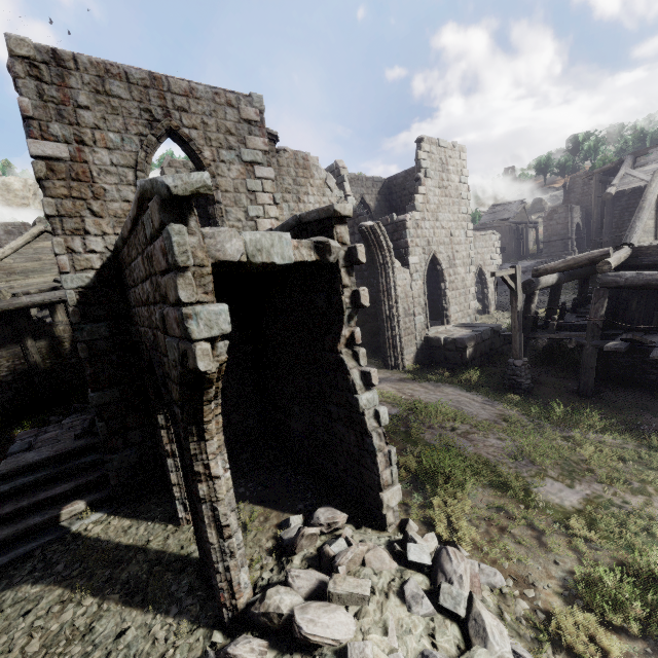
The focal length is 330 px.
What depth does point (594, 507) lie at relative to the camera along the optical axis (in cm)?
693

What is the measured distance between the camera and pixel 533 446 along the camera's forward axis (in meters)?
8.84

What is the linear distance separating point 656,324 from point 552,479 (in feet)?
27.9

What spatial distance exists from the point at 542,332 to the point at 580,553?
9997 millimetres

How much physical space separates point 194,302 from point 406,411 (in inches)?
365

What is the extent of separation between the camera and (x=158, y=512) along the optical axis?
8102mm

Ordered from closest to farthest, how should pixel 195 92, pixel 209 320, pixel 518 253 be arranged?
1. pixel 209 320
2. pixel 195 92
3. pixel 518 253

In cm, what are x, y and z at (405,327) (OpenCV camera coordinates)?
(369, -7, 1584)

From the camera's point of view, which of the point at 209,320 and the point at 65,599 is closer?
the point at 209,320

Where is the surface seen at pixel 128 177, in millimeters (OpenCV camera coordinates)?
(-5098, -3846, 8344)

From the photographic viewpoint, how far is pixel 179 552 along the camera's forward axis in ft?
22.6

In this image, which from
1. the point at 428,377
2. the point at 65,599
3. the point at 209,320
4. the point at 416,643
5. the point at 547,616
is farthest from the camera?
the point at 428,377

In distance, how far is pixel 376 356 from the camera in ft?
59.3

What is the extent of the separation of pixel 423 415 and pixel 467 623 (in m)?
6.10

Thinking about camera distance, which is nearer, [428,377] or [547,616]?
[547,616]

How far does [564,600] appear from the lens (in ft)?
17.4

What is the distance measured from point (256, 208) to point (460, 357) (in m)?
10.9

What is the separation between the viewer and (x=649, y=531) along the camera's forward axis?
6262 mm

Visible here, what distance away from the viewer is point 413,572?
5.60 m

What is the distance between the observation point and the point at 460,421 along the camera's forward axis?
35.0 feet

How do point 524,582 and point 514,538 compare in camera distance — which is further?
point 514,538

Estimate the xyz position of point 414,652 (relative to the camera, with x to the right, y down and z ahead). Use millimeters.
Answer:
(1166, 4392, 4469)

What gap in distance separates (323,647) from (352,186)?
2110 cm
